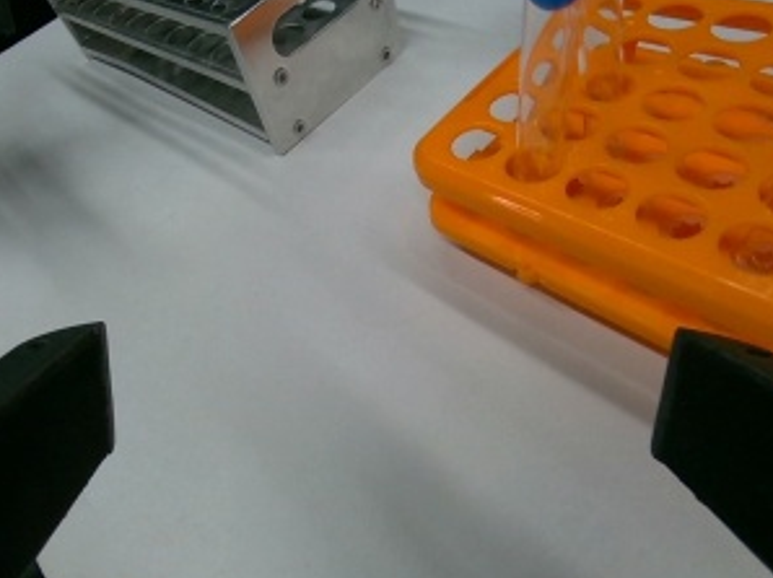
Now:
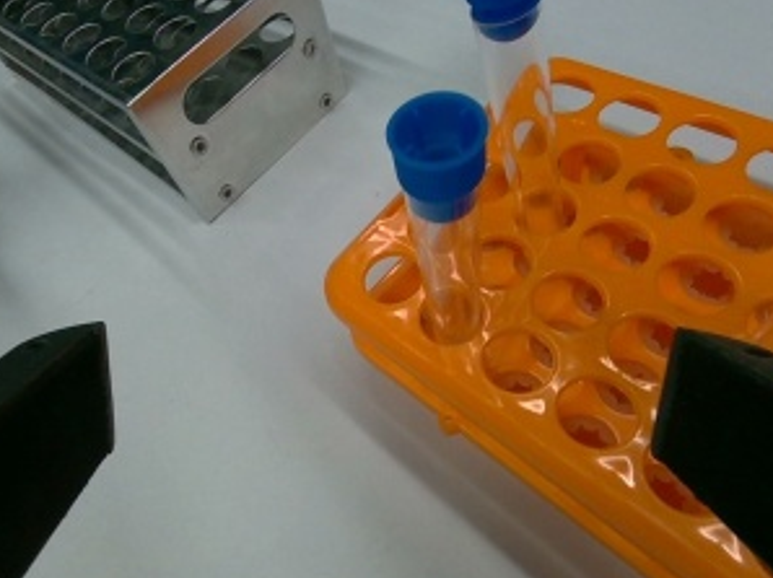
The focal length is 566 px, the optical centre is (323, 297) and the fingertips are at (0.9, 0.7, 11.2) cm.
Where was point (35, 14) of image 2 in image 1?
out of view
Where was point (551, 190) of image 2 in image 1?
[614, 72]
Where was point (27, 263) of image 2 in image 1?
[109, 198]
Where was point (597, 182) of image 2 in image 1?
[652, 64]
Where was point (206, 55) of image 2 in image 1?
out of view
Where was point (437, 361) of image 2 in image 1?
[528, 195]
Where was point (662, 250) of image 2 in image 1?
[714, 104]
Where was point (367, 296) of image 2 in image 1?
[455, 158]
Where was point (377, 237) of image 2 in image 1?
[464, 114]
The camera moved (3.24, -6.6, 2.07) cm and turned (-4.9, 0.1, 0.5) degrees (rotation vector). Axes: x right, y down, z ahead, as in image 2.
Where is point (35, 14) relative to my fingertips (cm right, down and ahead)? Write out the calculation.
Same point in image 1: out of view, so can't triangulate
Depth by eye ≈ 27.5 cm
Right of the camera ≈ -14.2 cm
Down from the camera ≈ -14.0 cm
From the fingertips = (right, down, depth) - fingertips = (-14.2, -14.0, 27.5) - (0.9, 0.7, 11.2) = (-15.1, -14.7, 16.3) cm
If I closed now, would that point be between the fingertips? no
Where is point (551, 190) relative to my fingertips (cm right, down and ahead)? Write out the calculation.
Same point in image 1: (614, 72)
Lens distortion: small
With the camera's turn undone = (614, 72) rotated by (4.9, -0.1, -0.5) degrees = (622, 11)
Parallax in y = 11 - 190 = -179 px
Pixels from centre = 11 - 297 = -286 px
Depth = (focal length · move down - pixels from centre · move ahead) / parallax = (566 · (-6.6) - (-286) · 2.07) / (-179) = (-3735.6 - (-592.02)) / (-179) = -3143.58 / (-179) = 17.6 cm
Right of the camera = (x - centre x) · depth / focal length = (551 - 323) · 17.6 / 566 = 7.1 cm
Down from the camera = (y - centre y) · depth / focal length = (190 - 297) · 17.6 / 566 = -3.3 cm
From the fingertips = (right, down, depth) - fingertips = (7.1, -3.3, 17.6) - (0.9, 0.7, 11.2) = (6.2, -4.0, 6.4) cm
If I closed now, would that point be between the fingertips? no
